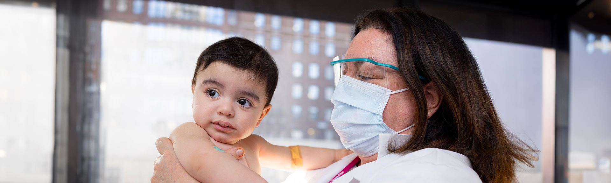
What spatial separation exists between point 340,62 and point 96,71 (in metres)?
2.54

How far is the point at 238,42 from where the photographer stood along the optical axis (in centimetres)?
134

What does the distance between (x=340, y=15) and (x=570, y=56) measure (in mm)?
2524

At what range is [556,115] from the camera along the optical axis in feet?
12.4

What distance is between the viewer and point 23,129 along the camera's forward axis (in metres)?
2.97

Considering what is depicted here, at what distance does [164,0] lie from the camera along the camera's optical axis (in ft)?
9.90

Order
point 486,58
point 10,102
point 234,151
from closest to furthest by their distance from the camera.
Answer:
point 234,151
point 10,102
point 486,58

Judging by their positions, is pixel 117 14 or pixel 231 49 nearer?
pixel 231 49

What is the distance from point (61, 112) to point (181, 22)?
49.5 inches

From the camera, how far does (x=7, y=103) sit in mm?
2932

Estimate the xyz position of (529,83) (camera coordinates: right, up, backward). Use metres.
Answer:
(2.38, 0.08, -3.74)

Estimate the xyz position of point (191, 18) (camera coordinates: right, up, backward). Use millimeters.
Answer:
(-986, 626, -3035)

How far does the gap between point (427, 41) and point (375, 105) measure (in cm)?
26

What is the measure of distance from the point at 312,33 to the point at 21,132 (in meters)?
2.63

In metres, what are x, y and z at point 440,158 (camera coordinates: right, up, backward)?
(0.36, -0.18, -0.94)

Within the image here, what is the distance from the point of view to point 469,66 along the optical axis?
1161 millimetres

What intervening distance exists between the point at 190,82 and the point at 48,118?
1.23 metres

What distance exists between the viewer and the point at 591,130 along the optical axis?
11.6 feet

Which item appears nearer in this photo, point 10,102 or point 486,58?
point 10,102

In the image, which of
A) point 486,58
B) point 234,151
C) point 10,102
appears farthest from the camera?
point 486,58

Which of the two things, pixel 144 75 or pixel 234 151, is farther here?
pixel 144 75

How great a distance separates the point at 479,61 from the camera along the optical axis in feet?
11.7

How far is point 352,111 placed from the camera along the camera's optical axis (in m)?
1.21
